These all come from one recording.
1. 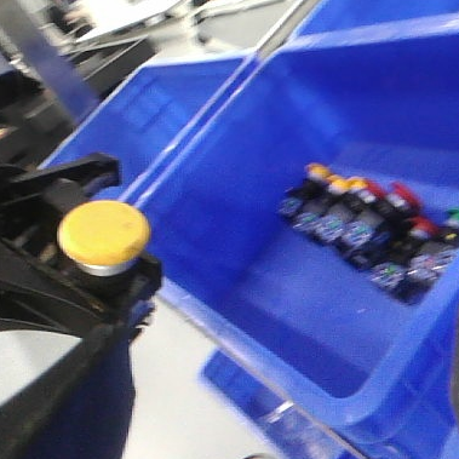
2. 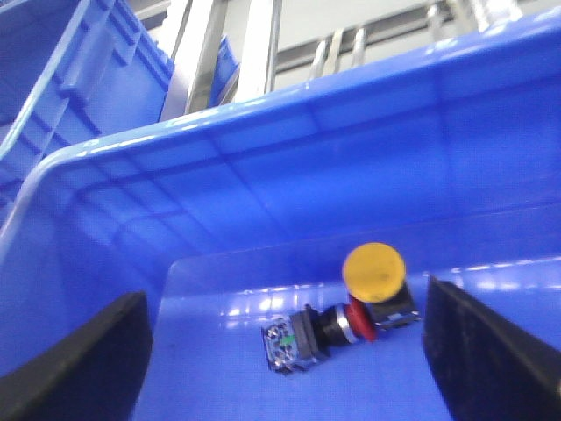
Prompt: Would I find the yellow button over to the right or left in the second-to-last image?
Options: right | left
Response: left

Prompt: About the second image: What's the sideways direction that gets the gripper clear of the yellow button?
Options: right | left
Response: left

